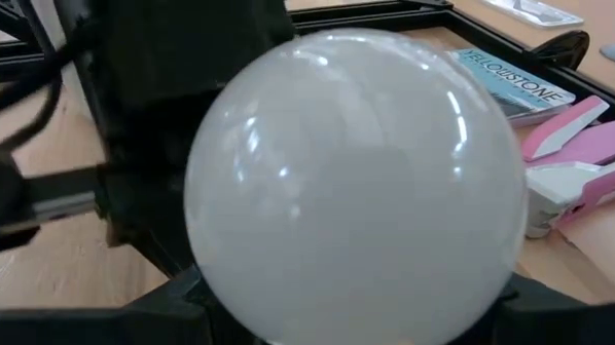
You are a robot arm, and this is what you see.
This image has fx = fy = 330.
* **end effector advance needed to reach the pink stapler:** 12.7 cm
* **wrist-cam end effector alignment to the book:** 20.4 cm right / 2.1 cm up
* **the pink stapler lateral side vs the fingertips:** Right
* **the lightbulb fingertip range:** 5.3 cm
